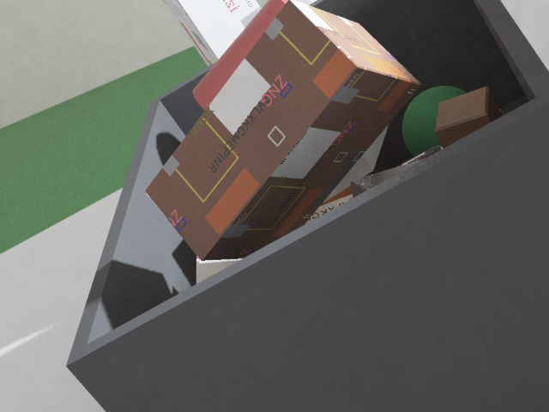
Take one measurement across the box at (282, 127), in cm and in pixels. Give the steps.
Real size ≈ 16.9 cm
Edge pixels: (186, 242), (365, 30)
Size in pixels = √((365 − 186)² + (242 − 30)²) = 277 px
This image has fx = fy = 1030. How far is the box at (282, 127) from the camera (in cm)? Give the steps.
Depth = focal length × real size / size in pixels = 1030 × 16.9 / 277 = 62.8 cm
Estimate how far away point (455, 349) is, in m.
0.558
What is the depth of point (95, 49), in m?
4.818
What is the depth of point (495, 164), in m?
0.508
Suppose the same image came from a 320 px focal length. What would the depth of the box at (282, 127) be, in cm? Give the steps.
Depth = focal length × real size / size in pixels = 320 × 16.9 / 277 = 19.5 cm
